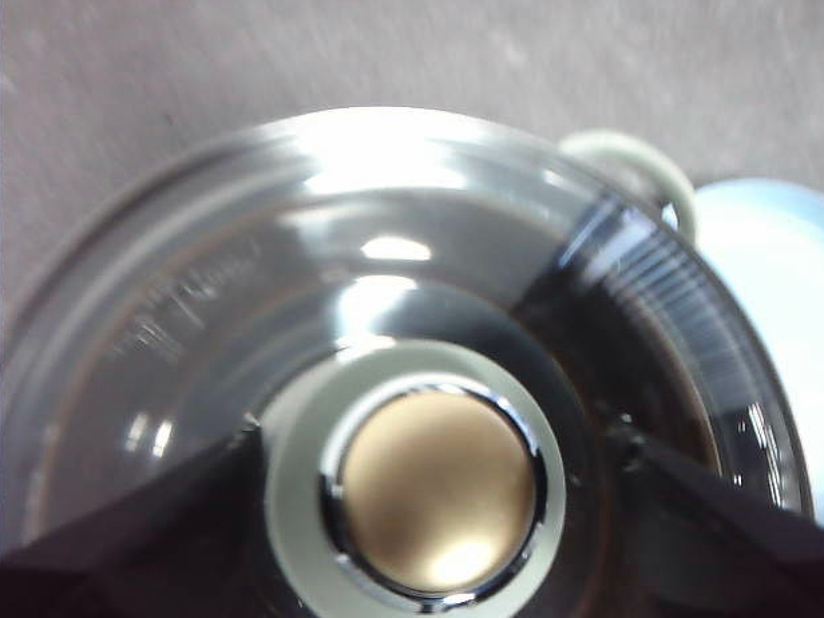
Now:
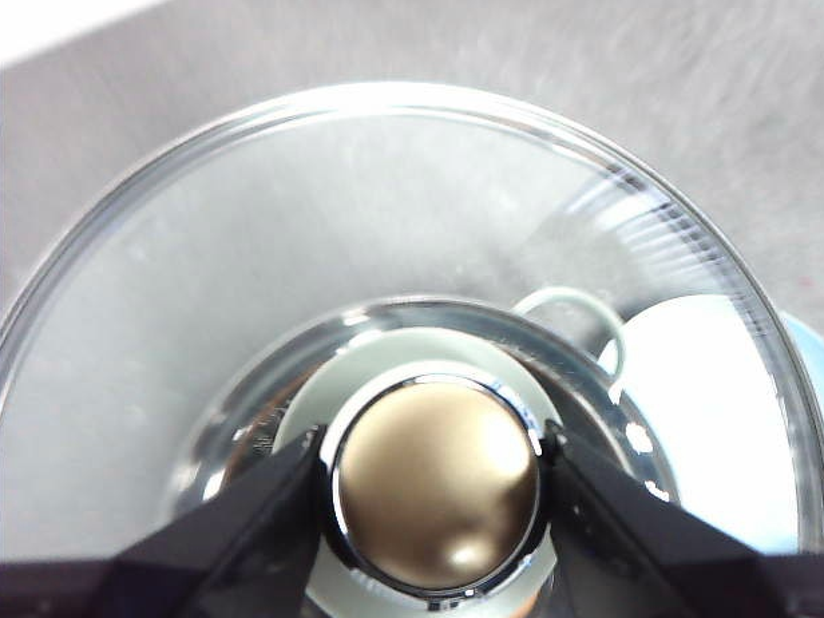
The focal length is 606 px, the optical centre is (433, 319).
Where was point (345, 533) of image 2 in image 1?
moved
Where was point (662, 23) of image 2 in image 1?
out of view
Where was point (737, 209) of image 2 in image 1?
[792, 81]
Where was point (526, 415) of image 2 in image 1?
moved
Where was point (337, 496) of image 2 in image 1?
moved
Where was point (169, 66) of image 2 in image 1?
out of view
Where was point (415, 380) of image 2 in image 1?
moved
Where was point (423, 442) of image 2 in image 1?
moved
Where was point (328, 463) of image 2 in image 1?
moved
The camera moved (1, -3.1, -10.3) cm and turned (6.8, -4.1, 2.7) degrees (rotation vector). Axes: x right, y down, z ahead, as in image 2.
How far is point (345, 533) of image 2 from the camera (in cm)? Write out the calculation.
In image 1: it moved, so can't triangulate
Estimated depth ~ 10.7 cm
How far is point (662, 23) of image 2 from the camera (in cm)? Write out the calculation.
In image 1: out of view, so can't triangulate
Estimated depth ~ 58.8 cm
